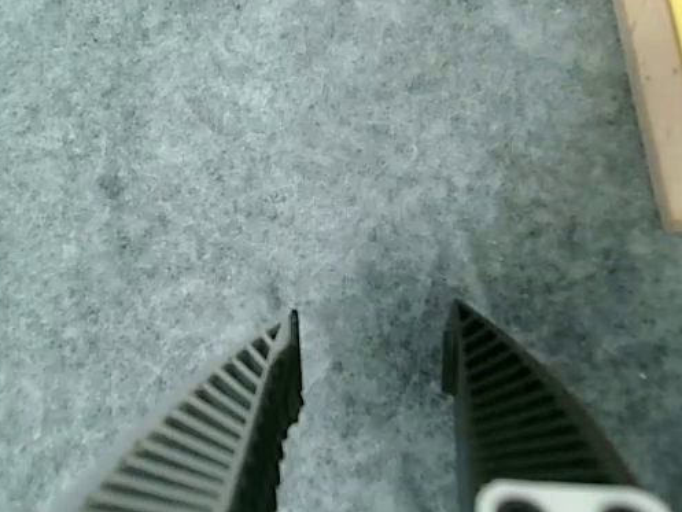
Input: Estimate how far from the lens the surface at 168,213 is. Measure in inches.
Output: Approx. 6.6 in
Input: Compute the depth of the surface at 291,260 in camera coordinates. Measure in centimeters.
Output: Approx. 16.2 cm
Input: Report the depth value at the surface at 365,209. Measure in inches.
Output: Approx. 6.3 in
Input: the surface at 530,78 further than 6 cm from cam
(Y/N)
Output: Y
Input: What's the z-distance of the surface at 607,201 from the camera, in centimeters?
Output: Approx. 14.9 cm
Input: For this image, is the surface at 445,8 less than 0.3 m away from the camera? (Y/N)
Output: Y
